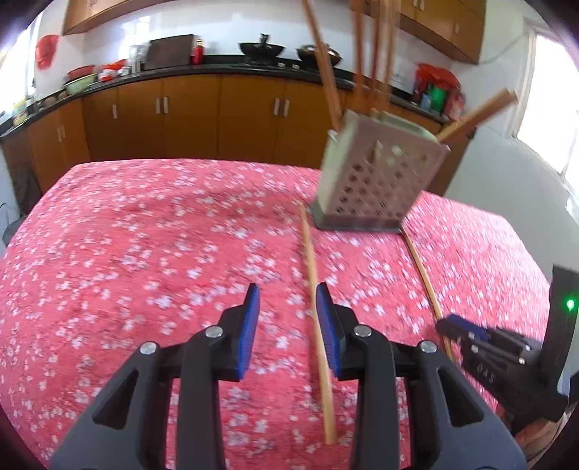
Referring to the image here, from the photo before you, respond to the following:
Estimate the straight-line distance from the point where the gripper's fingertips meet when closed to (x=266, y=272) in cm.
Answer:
7.9

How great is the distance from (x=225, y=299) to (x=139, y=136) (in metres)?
1.584

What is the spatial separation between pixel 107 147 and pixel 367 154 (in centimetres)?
185.5

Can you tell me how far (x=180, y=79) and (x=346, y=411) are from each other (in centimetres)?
152.6

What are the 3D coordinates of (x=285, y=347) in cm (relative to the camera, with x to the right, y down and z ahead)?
(-0.2, 8.7, 15.8)

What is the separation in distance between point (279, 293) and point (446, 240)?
301 millimetres

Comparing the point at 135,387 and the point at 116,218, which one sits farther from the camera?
the point at 116,218

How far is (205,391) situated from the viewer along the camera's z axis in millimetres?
48

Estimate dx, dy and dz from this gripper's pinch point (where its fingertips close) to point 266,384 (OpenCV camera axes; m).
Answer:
(-0.016, 0.072, 0.004)

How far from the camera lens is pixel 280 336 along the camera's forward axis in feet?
0.540

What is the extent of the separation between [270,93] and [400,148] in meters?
1.203

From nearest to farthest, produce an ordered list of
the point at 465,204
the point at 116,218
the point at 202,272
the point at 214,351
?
the point at 214,351
the point at 202,272
the point at 116,218
the point at 465,204

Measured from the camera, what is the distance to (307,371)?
0.146m

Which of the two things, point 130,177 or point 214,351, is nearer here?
point 214,351

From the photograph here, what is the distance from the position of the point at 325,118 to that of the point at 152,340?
1411mm

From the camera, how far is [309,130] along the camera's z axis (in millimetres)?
1294

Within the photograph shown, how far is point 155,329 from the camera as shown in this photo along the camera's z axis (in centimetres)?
14.3

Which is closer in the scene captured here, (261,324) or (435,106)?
(261,324)

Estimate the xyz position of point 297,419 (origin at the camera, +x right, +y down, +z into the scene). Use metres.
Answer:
(0.007, 0.129, 0.116)

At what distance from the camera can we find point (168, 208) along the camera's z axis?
247 mm

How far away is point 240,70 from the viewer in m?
0.992

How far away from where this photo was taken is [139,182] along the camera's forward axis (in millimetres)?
275

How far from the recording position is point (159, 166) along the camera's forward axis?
315 mm

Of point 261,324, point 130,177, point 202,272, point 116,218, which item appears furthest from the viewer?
point 130,177

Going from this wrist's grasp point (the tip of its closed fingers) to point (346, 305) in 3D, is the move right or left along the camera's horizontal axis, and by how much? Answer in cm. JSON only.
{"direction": "right", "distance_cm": 5.4}

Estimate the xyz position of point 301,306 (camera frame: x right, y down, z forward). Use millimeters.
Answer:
(12, 61, 188)

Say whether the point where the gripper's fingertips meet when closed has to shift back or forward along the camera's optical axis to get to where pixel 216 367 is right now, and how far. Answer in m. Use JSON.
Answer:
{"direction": "back", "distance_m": 0.070}
